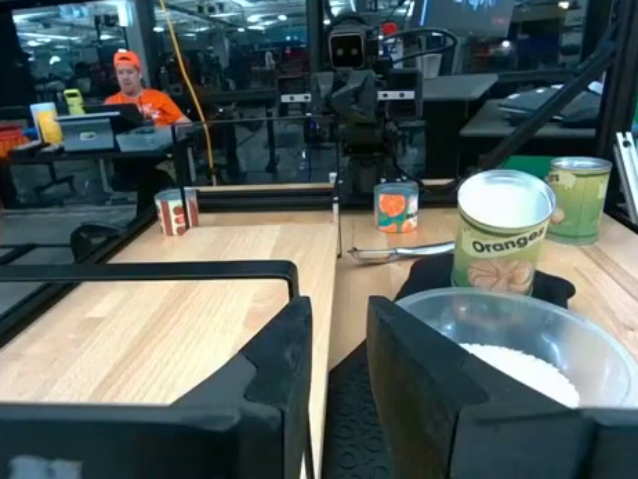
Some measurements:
Distance from the claw tips to the silver-topped can at 504,198 is estimated at 10.8 in.
